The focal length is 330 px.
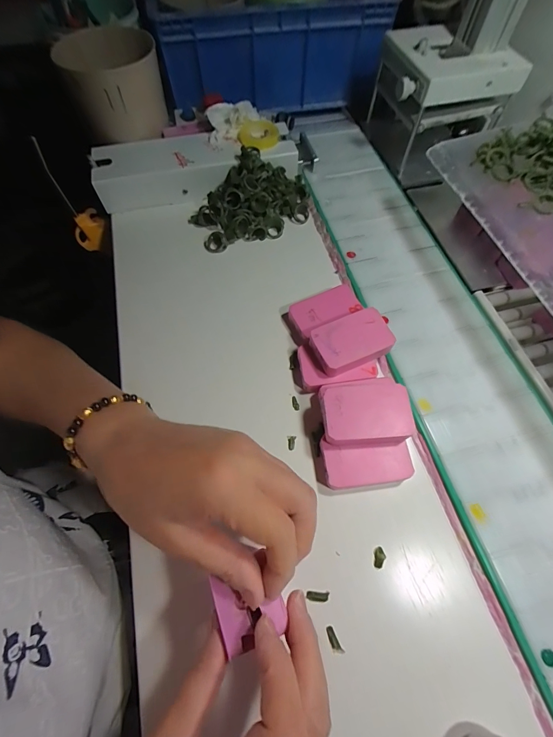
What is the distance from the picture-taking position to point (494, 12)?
354mm

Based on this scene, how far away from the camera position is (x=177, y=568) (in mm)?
251

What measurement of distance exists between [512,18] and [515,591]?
573mm

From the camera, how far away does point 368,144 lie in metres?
0.49

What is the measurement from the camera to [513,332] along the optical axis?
0.35 meters

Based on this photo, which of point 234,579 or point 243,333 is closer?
point 234,579

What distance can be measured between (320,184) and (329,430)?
1.130ft

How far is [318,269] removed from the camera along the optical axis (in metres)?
0.56

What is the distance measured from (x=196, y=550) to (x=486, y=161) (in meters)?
0.40

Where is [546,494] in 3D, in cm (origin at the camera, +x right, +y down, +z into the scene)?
(22.1, 10.3, 26.6)

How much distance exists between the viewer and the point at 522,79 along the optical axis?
38.0 cm

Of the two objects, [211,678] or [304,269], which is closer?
[211,678]

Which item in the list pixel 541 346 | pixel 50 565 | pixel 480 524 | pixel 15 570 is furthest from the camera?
pixel 541 346

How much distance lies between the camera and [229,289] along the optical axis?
0.59 metres

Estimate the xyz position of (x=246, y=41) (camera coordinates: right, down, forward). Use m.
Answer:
(-0.040, -0.438, 0.437)

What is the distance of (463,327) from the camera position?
0.34 metres

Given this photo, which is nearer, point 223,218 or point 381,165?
point 223,218

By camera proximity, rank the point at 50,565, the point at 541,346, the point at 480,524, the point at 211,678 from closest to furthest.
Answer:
1. the point at 211,678
2. the point at 50,565
3. the point at 480,524
4. the point at 541,346

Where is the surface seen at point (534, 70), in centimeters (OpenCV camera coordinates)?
(30.0, -34.7, 37.9)

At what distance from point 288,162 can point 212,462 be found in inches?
15.90

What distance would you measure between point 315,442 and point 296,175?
1.133 ft

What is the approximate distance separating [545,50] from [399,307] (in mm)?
340

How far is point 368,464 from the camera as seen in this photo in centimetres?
27.1
